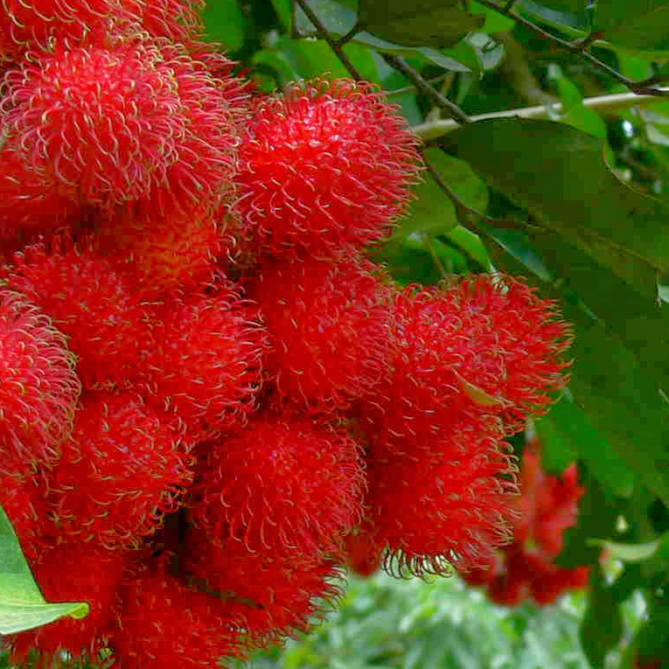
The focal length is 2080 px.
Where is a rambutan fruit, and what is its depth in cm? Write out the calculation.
Pixel: (98, 118)
Opposite edges: (0, 104), (185, 132)
Size in pixels = sqrt((185 - 0)^2 + (132 - 104)^2) = 187 px
Real size: about 5.8 cm
Depth = focal length * real size / size in pixels = 2080 * 5.8 / 187 = 64.5 cm
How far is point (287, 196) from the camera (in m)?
0.67
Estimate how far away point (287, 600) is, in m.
0.71
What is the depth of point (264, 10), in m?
0.95
